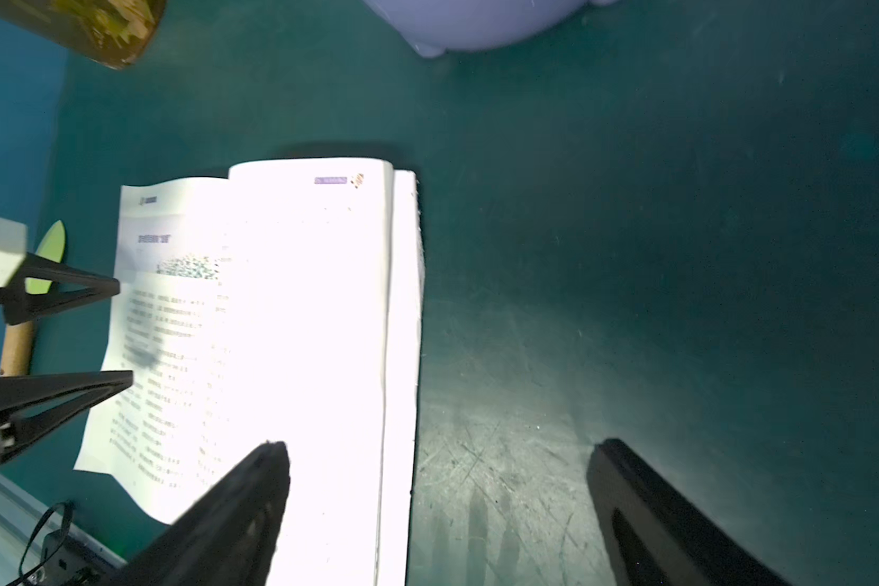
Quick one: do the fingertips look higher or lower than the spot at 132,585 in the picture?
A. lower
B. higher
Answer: B
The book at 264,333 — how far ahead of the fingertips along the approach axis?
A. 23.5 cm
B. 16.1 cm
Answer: B
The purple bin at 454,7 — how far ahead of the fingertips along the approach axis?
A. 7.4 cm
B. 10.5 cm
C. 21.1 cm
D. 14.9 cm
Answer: D
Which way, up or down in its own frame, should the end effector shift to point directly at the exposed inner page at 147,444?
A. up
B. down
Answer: B
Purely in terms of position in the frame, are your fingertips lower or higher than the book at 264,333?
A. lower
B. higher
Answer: A
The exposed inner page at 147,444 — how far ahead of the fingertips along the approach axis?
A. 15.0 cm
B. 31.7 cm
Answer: A
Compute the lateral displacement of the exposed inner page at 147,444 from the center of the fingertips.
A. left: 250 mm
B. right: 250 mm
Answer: A
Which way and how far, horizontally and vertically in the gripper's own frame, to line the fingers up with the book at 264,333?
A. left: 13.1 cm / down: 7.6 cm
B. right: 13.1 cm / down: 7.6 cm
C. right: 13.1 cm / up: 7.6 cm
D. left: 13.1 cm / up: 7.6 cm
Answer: A
